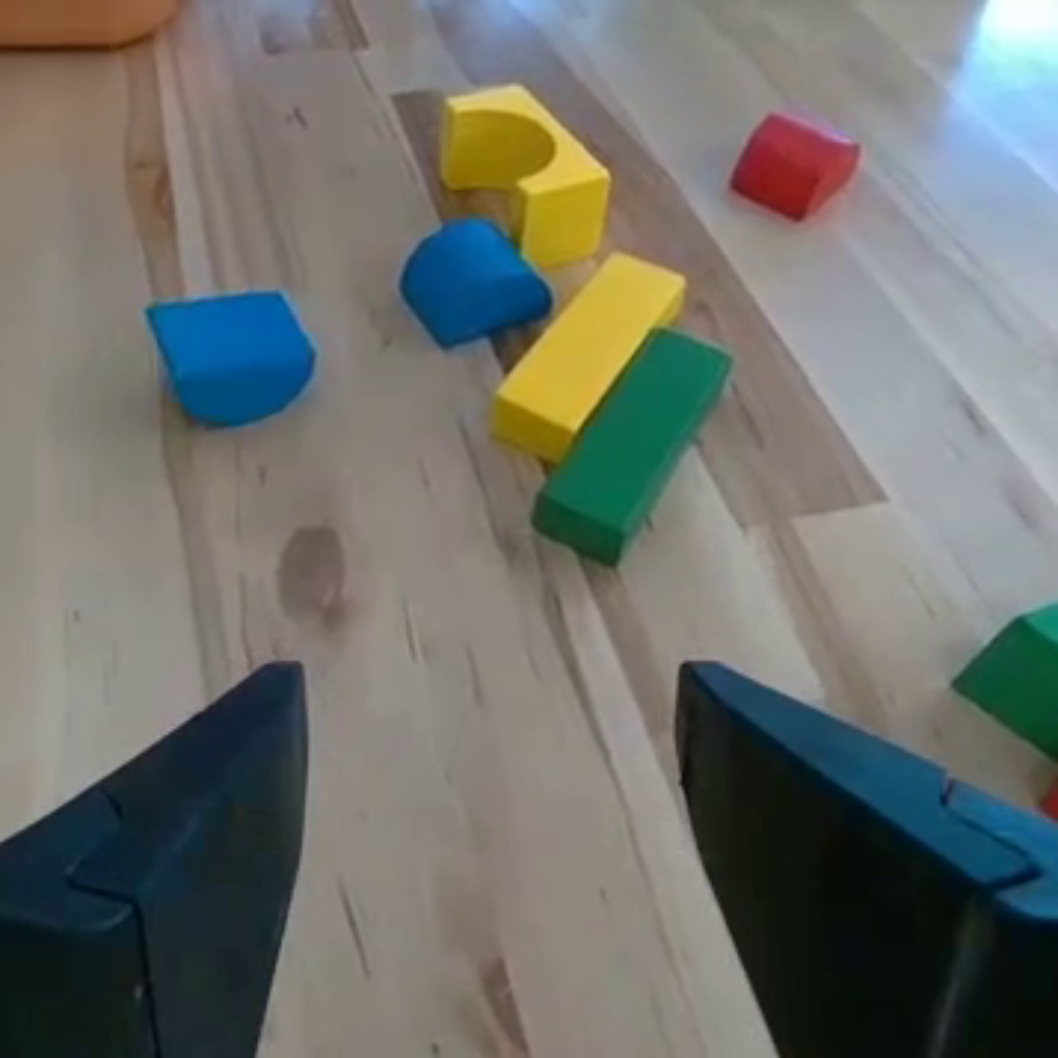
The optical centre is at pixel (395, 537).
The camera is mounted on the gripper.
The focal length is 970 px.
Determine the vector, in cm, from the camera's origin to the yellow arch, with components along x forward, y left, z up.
(32.2, -3.2, 12.9)
